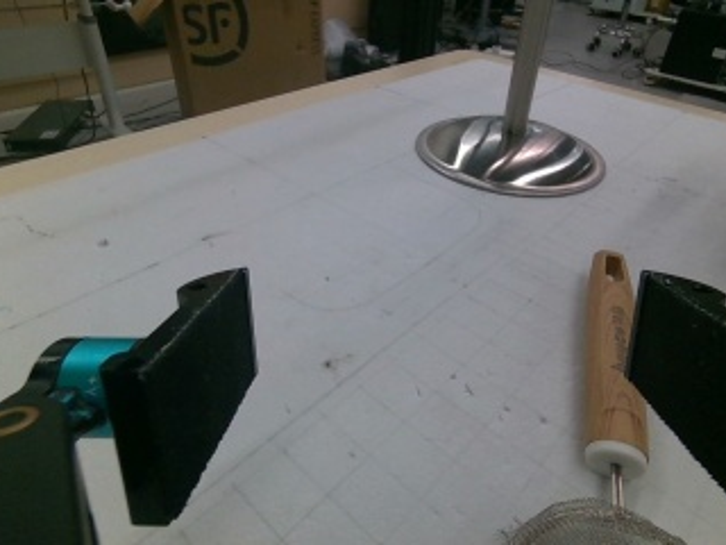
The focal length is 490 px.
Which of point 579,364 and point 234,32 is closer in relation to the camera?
point 579,364

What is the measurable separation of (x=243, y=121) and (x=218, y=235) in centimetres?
17.8

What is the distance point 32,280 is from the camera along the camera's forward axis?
0.25 meters

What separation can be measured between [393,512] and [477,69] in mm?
547

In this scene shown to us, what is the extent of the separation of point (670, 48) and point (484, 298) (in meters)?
3.10

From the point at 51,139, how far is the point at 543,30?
1.90 metres

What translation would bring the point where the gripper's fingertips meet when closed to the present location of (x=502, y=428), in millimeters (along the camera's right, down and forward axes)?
(36, 53, 73)

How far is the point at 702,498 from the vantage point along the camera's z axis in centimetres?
16.2

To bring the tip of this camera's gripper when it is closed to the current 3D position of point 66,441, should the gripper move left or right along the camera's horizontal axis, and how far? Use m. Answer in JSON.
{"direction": "left", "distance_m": 0.051}

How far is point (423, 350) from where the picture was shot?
0.22 meters

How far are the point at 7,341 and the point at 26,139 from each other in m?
1.90

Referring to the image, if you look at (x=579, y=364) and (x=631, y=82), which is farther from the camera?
(x=631, y=82)

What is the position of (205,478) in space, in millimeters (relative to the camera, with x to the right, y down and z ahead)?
(-53, 69, 168)

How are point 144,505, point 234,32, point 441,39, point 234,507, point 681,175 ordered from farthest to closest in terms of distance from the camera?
point 441,39
point 234,32
point 681,175
point 234,507
point 144,505

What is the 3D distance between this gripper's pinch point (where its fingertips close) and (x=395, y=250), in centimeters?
16.6

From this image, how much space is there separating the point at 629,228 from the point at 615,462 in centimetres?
18.8

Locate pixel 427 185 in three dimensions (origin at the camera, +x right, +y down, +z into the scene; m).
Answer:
(0.046, -0.061, 0.340)

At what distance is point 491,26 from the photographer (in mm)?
3096

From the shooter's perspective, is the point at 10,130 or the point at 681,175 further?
the point at 10,130

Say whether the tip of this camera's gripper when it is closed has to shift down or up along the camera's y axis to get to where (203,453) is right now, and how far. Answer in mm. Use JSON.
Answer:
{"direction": "down", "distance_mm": 23}

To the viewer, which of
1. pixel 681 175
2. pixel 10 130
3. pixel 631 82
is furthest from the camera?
pixel 631 82

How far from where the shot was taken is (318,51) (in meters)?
1.76

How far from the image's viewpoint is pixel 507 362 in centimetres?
21.1

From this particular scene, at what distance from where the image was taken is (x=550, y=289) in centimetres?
25.2

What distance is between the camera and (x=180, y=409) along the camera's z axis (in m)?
0.07

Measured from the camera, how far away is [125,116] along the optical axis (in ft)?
6.49

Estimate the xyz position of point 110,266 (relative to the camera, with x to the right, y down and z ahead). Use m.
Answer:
(-0.130, -0.003, 0.260)
